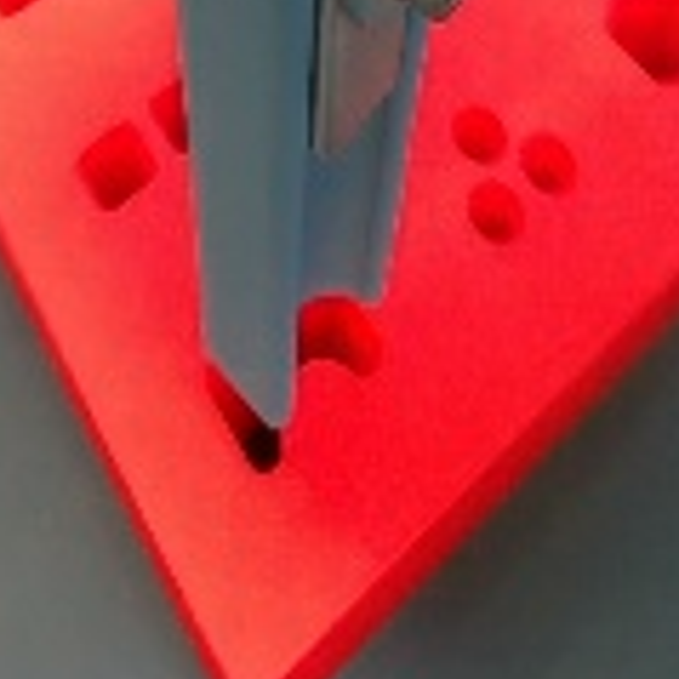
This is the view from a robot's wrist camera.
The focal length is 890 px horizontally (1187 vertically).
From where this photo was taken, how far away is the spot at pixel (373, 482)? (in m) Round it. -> 0.22 m
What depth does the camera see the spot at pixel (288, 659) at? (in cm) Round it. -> 20 cm
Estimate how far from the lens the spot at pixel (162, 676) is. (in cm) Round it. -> 25 cm
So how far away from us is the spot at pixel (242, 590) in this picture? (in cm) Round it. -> 21 cm
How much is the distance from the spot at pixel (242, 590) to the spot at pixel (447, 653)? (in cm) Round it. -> 7 cm
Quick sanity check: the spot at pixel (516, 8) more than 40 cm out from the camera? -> nope
